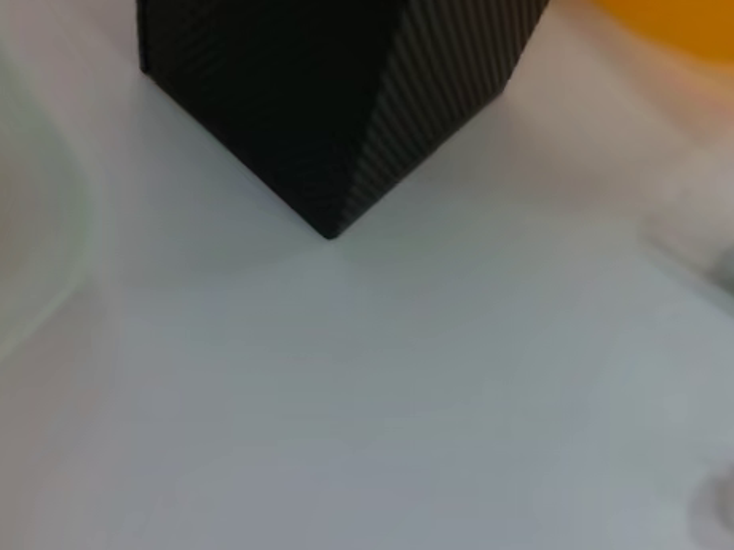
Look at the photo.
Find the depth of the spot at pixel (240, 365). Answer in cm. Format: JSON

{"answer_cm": 22.2}

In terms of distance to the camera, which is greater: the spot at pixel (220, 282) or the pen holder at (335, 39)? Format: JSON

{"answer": "spot at pixel (220, 282)"}

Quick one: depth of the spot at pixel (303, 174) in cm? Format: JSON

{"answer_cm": 22.7}

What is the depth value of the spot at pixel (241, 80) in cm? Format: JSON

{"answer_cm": 21.9}

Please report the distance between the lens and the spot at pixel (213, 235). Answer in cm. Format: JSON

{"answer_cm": 23.6}

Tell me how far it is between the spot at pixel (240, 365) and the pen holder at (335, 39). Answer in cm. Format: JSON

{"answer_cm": 7.9}

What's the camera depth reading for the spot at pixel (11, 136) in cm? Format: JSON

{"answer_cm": 23.1}

